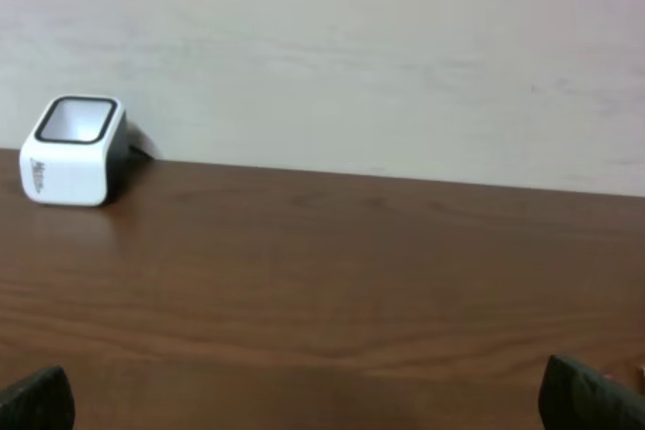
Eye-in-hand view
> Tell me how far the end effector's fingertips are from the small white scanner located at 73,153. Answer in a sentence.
The separation between the fingertips and the small white scanner located at 73,153 measures 0.438 metres.
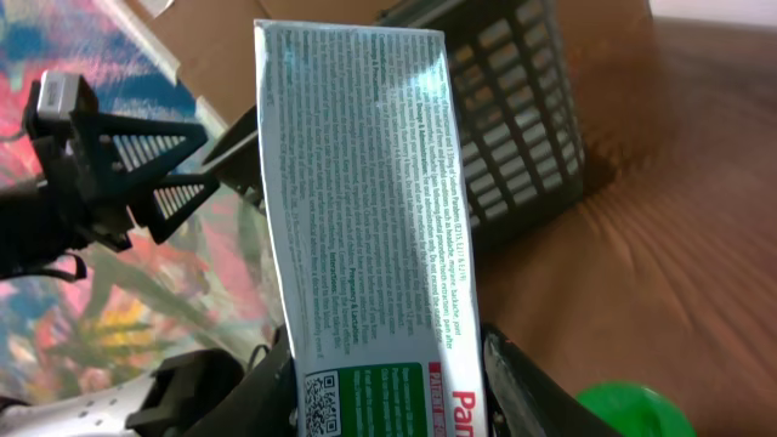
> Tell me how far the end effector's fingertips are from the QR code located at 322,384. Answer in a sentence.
The separation between the fingertips and the QR code located at 322,384 measures 0.019 metres.
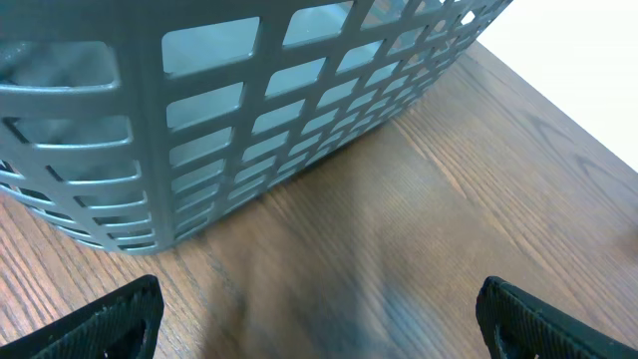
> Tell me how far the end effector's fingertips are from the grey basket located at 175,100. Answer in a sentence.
The separation between the fingertips and the grey basket located at 175,100 measures 0.067 metres.
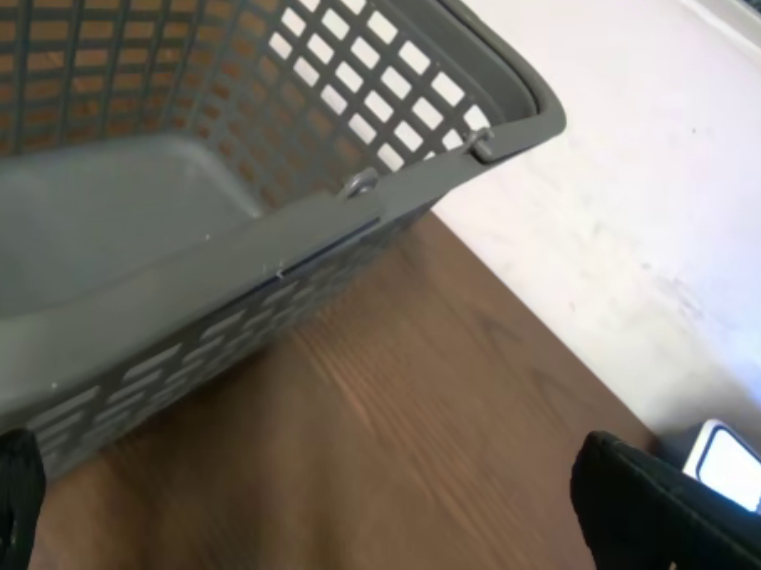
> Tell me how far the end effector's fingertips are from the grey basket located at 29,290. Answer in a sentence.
The separation between the fingertips and the grey basket located at 29,290 measures 0.336 metres.
